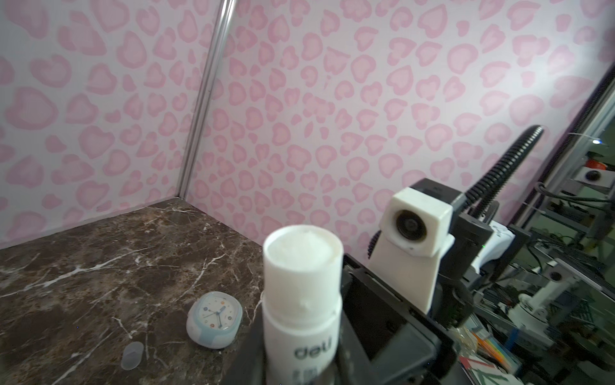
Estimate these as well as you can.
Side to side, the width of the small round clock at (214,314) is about 98 millimeters.
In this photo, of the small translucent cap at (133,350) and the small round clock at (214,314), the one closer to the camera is the small translucent cap.
